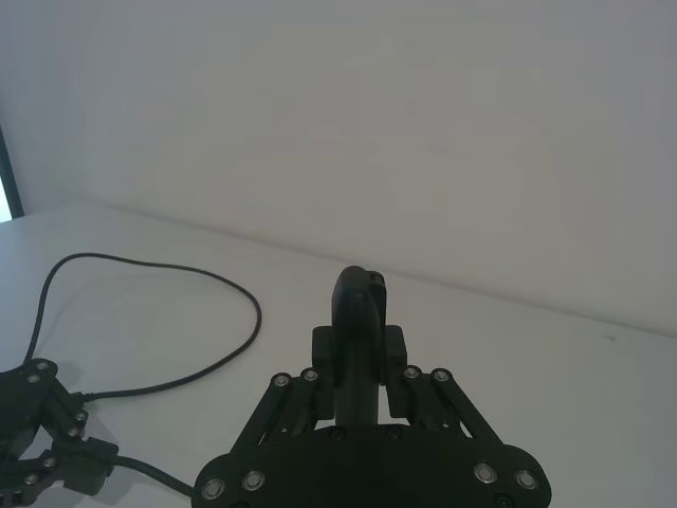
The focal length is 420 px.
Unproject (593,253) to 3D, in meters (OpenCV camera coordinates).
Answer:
(0.277, 0.000, 0.450)

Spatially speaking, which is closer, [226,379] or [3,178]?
[226,379]

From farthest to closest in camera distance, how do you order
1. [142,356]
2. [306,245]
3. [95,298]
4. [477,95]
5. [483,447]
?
[306,245]
[95,298]
[477,95]
[142,356]
[483,447]

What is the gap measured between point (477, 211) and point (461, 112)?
4.38 inches

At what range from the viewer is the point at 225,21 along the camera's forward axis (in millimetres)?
499

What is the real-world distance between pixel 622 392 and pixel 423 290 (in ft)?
0.734

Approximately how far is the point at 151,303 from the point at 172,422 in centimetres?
18.4

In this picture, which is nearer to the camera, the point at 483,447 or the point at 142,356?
the point at 483,447

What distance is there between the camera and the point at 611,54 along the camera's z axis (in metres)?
0.373

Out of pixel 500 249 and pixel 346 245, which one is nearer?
pixel 500 249

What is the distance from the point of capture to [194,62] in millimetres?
540

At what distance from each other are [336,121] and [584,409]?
38.6 cm

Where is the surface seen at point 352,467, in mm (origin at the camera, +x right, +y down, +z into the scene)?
(3, 52, 101)

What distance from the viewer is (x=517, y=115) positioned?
422 millimetres

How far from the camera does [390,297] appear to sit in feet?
1.626

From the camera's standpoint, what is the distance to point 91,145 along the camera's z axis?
0.688 metres

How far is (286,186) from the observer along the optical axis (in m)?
0.564

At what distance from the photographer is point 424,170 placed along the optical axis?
18.99 inches

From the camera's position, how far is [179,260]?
0.560 m

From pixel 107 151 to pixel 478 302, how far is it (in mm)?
613

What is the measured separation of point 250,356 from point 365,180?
252mm

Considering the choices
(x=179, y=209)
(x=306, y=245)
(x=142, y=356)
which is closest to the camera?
(x=142, y=356)

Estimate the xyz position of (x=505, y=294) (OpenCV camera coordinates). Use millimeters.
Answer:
(202, 51, 507)
